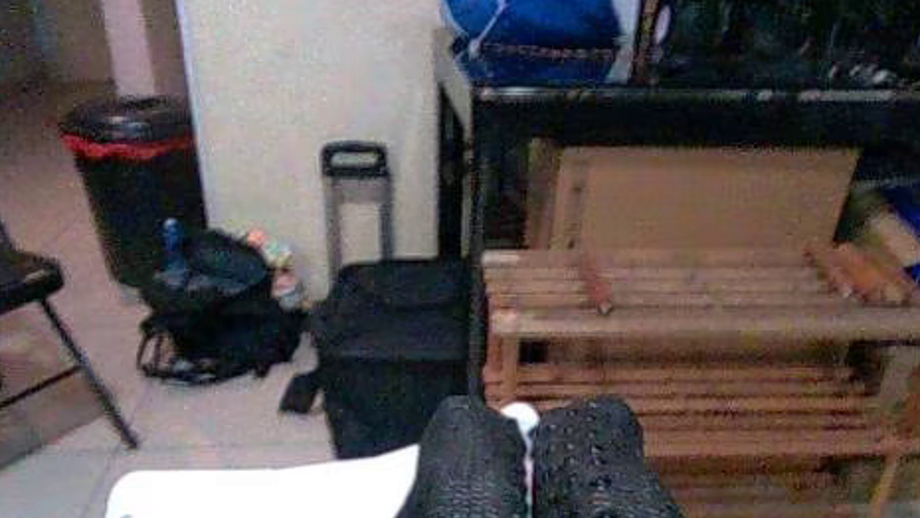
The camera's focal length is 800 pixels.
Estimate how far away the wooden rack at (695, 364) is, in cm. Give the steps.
True size ≈ 59.9 cm
Edge pixels: (487, 287), (917, 448)
Size in pixels = √((917 - 487)² + (448 - 287)²) = 459 px
Depth = focal length × true size / size in pixels = 800 × 59.9 / 459 = 104.4 cm
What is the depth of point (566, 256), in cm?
111.4
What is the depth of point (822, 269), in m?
1.06
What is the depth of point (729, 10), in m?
1.21
